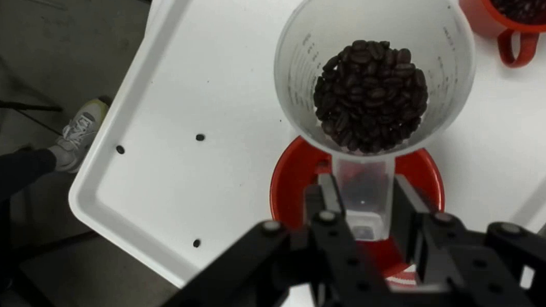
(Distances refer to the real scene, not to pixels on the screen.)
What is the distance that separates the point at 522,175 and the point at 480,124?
69mm

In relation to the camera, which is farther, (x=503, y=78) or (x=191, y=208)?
(x=191, y=208)

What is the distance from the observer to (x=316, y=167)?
16.15 inches

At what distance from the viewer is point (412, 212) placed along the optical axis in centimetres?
13.3

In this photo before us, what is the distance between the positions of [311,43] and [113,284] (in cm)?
147.4

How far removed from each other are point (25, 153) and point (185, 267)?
2.955 ft

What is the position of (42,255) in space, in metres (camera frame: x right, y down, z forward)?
(-0.862, 0.381, 1.448)

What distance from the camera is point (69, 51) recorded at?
1.301 m

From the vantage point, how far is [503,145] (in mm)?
376

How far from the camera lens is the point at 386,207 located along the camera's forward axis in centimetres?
16.5

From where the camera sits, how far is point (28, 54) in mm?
1337

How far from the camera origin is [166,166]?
466 mm

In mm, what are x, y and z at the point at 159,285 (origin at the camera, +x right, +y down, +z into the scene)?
(-407, 476, 1375)

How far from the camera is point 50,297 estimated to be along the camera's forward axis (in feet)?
4.842

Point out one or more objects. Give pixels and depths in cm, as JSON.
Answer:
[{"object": "tray", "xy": [242, 180], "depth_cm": 44.8}]

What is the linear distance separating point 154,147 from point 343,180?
13.54 inches

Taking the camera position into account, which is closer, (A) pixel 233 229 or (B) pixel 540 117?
(B) pixel 540 117

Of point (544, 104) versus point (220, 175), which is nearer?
point (544, 104)
